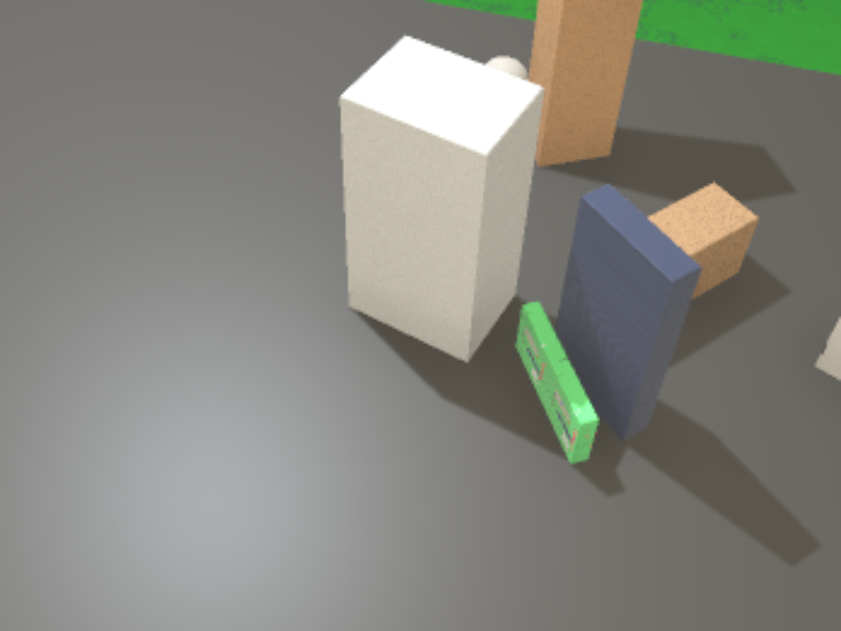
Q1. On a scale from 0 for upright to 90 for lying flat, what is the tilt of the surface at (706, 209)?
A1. 90 deg

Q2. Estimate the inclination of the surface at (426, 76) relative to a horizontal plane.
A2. 0 deg

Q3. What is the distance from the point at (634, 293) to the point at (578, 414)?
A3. 0.083 meters

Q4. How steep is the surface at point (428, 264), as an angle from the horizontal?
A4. 90 deg

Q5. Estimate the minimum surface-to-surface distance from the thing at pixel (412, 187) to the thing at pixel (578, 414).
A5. 0.021 meters

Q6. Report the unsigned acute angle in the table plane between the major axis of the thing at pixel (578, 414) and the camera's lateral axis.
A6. 73 deg

